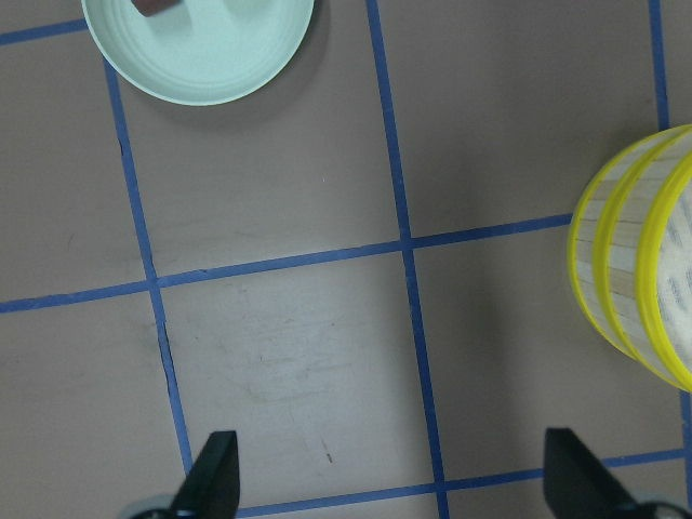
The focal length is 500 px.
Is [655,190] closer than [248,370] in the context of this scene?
Yes

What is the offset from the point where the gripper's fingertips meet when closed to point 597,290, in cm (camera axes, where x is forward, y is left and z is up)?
(25.3, -19.2, 3.2)

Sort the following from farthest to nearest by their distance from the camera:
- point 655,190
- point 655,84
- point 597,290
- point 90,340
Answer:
point 90,340 → point 655,84 → point 597,290 → point 655,190

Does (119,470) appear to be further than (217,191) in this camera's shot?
Yes

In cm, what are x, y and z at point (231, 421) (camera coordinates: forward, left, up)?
(48.5, 11.5, -15.8)

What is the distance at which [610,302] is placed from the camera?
401mm

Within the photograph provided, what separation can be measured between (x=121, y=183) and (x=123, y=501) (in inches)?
12.36

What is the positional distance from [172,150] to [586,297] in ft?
1.300

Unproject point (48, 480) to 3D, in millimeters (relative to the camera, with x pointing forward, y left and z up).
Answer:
(496, 302, -222)

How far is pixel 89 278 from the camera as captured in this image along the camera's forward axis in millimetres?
473

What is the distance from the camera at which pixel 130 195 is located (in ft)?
1.522

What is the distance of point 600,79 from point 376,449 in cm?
39.9

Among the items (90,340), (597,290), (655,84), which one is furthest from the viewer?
(90,340)

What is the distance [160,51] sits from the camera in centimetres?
44.4

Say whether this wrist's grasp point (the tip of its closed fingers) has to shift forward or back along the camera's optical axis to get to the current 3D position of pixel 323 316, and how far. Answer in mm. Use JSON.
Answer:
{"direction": "forward", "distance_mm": 312}

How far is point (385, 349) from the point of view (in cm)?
47.4

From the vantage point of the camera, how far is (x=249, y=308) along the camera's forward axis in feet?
1.552

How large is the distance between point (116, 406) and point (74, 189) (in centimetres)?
21.1

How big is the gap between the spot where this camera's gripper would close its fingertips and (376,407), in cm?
33.2

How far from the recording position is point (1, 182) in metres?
0.465

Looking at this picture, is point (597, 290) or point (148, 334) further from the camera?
point (148, 334)

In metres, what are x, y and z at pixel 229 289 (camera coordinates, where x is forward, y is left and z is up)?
(0.471, 0.114, -0.029)

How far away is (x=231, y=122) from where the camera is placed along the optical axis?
17.88 inches

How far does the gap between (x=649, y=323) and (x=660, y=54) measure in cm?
24.8

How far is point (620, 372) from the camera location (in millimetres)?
472

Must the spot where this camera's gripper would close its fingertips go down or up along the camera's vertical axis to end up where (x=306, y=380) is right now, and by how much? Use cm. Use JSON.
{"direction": "down", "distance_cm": 5.8}

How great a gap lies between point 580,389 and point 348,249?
257mm
